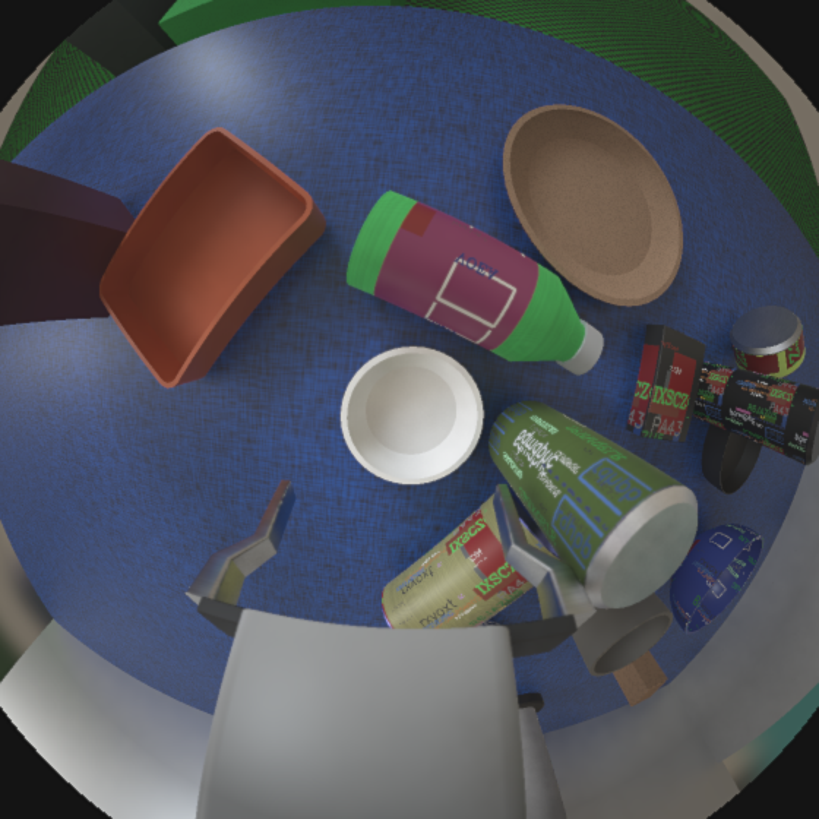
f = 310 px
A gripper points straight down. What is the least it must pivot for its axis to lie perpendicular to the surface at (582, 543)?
about 90 degrees

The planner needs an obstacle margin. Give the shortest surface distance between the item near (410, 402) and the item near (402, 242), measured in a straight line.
about 13mm

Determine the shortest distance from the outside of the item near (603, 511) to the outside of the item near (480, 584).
about 4mm

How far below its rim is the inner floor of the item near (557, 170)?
about 16mm

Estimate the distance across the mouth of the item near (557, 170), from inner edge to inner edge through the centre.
about 149mm

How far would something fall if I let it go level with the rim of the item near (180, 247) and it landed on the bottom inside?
about 30mm

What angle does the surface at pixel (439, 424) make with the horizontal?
about 0 degrees

